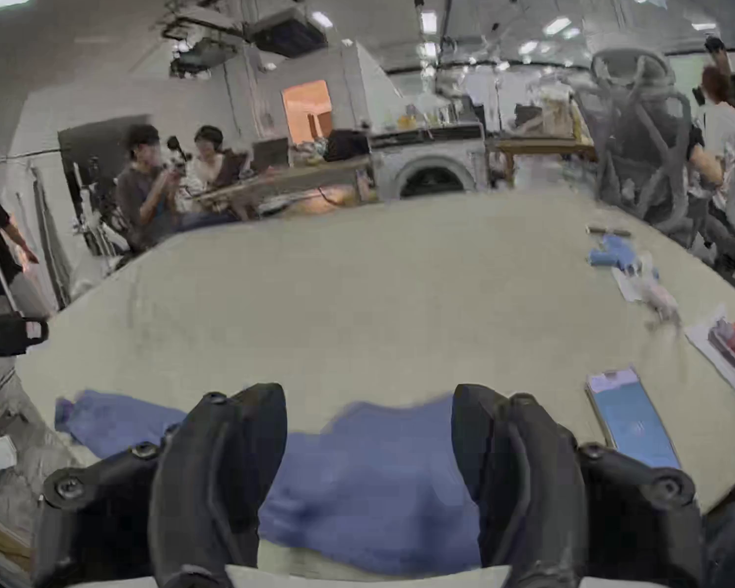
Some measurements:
| camera-to-pixel [476, 319] distance | 41.7 centimeters |
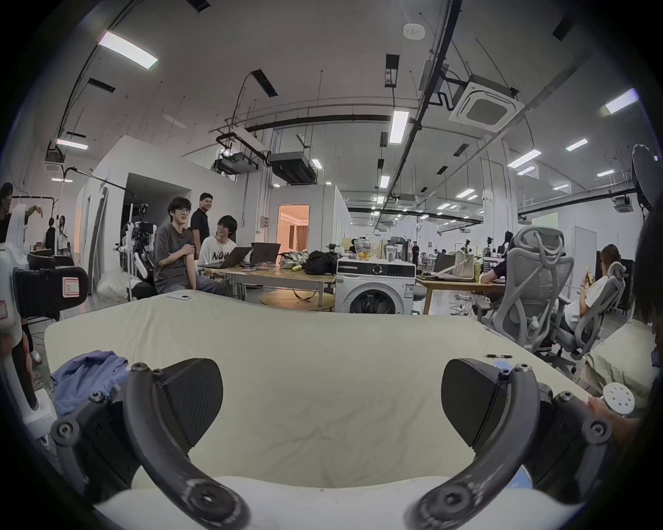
| camera-to-pixel [476, 345] distance | 63.9 centimeters |
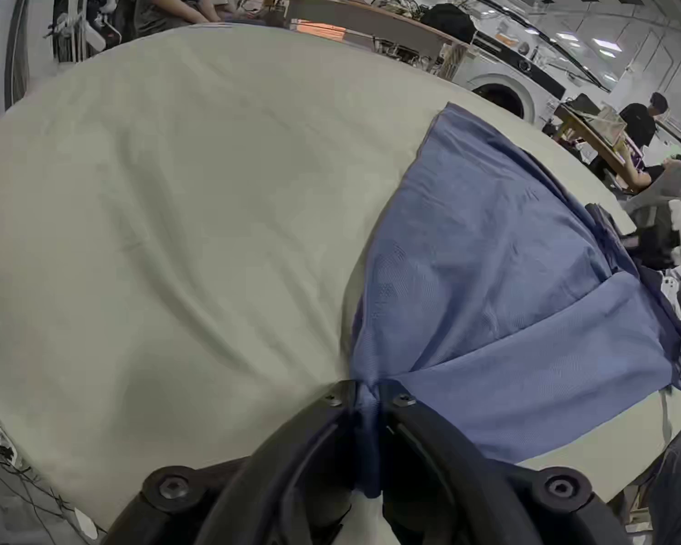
| camera-to-pixel [491, 73] distance | 88.3 centimeters |
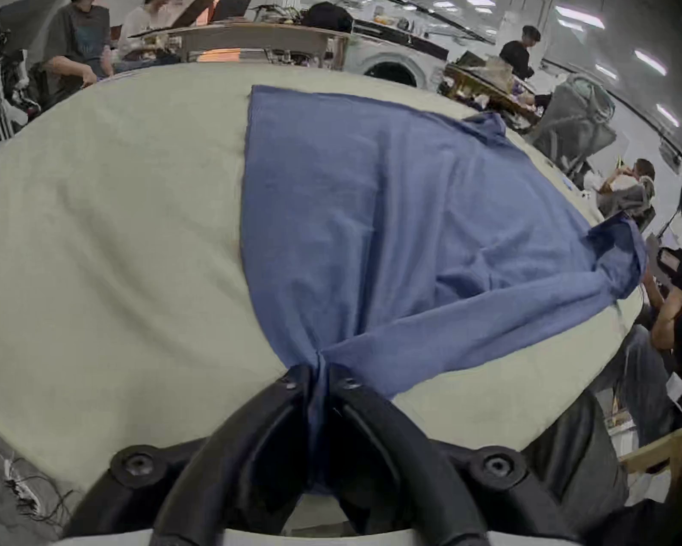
| camera-to-pixel [459, 92] distance | 115.3 centimeters |
